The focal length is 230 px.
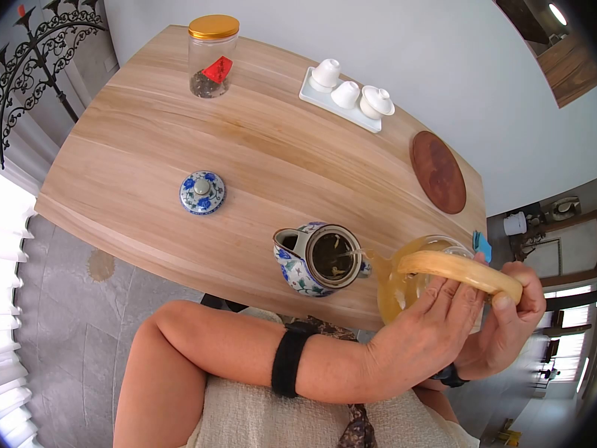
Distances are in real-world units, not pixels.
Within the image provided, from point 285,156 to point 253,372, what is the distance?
345 mm

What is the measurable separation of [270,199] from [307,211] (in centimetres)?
6.7

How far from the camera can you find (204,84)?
364mm

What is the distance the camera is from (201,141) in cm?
35.1

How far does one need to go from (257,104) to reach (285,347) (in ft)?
1.38

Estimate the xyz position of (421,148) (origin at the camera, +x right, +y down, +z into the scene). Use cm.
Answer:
(33.0, -20.0, 52.3)

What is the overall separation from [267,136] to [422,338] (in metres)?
0.39

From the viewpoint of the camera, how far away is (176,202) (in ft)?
1.05

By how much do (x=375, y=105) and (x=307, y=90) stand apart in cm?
15.4

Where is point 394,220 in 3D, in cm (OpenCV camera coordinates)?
(20.2, -0.8, 45.4)

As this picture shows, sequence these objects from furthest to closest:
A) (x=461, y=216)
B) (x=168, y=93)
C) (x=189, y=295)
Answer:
(x=189, y=295), (x=461, y=216), (x=168, y=93)

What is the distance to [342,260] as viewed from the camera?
323 millimetres

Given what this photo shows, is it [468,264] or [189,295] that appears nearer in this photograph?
[468,264]

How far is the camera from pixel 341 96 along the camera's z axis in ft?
1.48

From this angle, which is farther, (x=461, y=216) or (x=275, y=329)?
(x=461, y=216)

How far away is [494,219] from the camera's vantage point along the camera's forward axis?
6.062 ft

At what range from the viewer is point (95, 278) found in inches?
28.76

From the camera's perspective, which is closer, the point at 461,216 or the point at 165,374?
the point at 165,374

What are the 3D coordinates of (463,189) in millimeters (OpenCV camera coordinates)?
(511, -108, 567)

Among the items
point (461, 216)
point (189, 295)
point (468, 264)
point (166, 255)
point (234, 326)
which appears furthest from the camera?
point (189, 295)

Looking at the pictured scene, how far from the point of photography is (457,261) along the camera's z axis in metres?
0.14

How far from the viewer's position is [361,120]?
47.8cm

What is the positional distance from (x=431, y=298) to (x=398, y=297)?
5.9 cm
